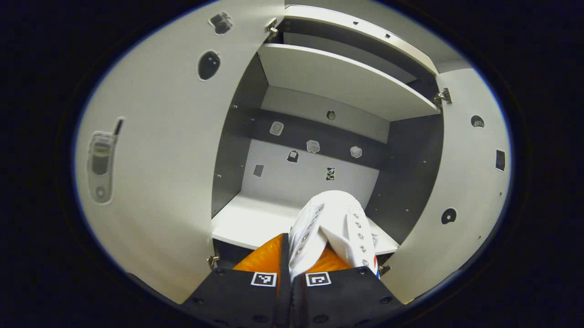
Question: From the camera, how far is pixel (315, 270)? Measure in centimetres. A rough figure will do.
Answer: 7 cm or so.

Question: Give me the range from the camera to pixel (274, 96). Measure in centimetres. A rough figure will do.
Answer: Depth: 26 cm.

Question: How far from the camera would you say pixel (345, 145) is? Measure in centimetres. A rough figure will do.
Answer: Somewhere near 29 cm.

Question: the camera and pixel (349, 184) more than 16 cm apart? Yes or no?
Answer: yes

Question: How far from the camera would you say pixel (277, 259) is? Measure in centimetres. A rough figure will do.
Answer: It's roughly 9 cm from the lens.

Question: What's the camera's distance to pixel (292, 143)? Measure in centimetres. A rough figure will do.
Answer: Roughly 28 cm.

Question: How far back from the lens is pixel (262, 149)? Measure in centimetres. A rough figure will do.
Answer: It's 28 cm away.

